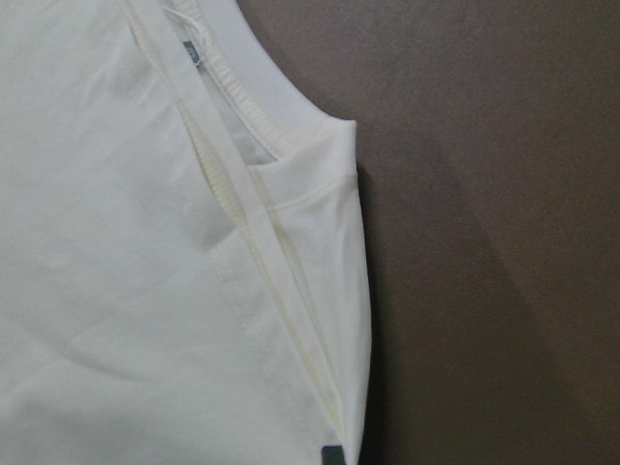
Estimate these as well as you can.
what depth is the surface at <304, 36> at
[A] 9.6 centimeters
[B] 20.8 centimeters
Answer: [B]
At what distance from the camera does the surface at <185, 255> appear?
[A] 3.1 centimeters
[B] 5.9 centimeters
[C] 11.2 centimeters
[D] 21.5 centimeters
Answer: [D]
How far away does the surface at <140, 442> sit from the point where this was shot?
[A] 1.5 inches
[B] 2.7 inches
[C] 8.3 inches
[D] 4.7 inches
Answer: [C]
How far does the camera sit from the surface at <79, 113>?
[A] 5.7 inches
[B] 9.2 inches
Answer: [B]
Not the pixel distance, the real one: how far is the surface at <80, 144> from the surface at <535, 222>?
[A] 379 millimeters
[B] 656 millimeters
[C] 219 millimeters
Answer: [C]
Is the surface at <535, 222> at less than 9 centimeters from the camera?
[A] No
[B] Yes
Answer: [A]
